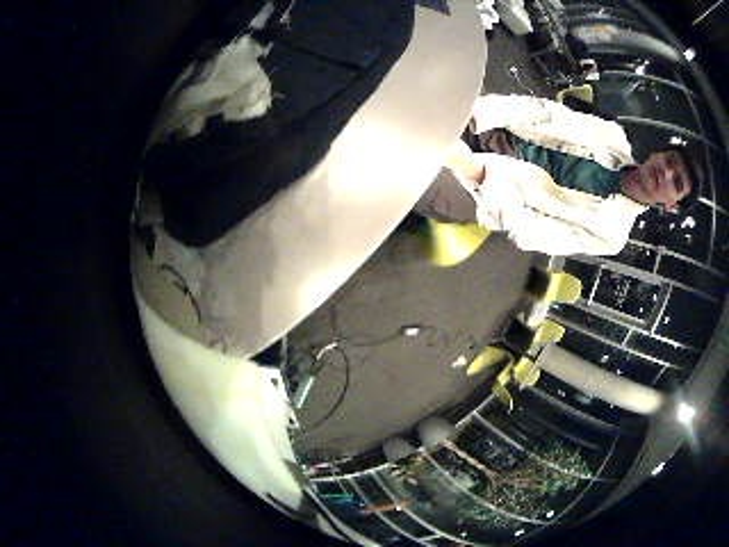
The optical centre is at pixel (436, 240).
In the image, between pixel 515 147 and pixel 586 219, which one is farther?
pixel 515 147

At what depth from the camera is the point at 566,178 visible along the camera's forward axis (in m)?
0.417

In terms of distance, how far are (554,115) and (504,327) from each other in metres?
2.635

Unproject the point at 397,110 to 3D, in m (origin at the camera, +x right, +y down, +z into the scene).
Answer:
(-0.037, -0.121, 0.133)

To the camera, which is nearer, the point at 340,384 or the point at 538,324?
the point at 340,384

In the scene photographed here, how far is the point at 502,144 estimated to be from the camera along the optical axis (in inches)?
18.34

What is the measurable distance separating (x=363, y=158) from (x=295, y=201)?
0.211ft

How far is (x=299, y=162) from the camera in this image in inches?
3.79

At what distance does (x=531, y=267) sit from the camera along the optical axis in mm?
2426

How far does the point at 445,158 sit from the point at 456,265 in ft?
3.998

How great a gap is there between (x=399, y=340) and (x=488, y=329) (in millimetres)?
1315

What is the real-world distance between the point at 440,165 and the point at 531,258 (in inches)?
102.24

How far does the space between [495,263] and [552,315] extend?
97.87 inches

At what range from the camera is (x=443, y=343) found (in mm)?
1472

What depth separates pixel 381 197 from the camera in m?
0.145

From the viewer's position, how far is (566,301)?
6.996ft

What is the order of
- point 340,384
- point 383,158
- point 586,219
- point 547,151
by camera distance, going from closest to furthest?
point 383,158 < point 586,219 < point 547,151 < point 340,384

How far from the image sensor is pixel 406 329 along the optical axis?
114.1 cm

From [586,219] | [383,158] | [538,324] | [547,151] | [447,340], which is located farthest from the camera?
[538,324]

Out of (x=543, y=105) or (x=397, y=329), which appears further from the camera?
(x=397, y=329)

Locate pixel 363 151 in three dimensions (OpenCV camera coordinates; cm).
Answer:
(-6.2, -7.4, 12.5)

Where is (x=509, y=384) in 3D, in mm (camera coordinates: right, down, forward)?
(1490, 2978, 2720)

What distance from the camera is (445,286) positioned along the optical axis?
1323 millimetres
